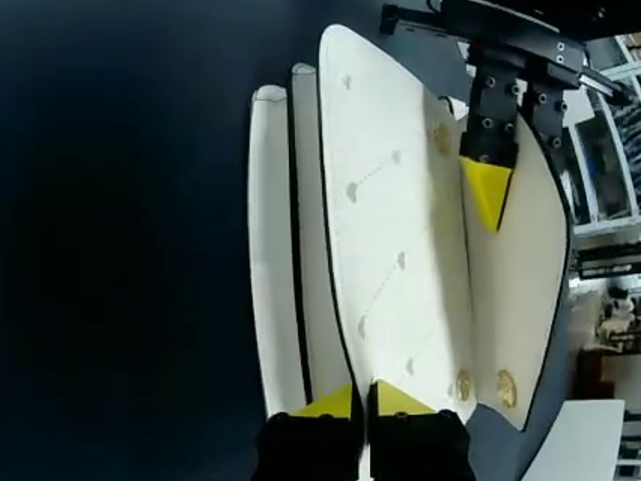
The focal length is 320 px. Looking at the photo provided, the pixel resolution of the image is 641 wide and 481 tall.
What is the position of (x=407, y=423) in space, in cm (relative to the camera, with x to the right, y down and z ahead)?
(2.3, 5.0, 7.5)

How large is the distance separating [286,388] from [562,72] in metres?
0.215

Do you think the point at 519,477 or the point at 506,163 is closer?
the point at 506,163

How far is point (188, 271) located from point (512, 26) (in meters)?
0.187

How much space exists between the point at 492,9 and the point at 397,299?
0.477 feet

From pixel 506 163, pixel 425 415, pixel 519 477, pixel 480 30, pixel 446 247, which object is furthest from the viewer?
pixel 519 477

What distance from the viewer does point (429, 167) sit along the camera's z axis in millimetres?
155

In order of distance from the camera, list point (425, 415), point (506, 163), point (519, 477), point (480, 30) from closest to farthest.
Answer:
point (425, 415) < point (480, 30) < point (506, 163) < point (519, 477)

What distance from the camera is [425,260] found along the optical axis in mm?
142

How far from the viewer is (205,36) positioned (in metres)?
0.147

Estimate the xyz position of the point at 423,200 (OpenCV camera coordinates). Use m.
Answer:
(0.049, -0.020, 0.147)

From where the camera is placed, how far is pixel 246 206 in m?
0.149

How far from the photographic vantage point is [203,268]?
132 millimetres

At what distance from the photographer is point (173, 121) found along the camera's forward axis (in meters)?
0.133

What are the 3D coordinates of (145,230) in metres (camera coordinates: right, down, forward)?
(-0.074, -0.005, 0.119)

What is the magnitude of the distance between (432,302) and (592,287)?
4.064 metres

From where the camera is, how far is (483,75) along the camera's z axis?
0.411ft

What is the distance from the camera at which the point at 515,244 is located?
0.130 m

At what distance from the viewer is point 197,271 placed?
131 mm

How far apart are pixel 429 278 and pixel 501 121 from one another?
86 millimetres

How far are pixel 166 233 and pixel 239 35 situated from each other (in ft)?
0.415

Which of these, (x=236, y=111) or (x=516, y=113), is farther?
(x=236, y=111)

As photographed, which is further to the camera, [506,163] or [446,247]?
[446,247]
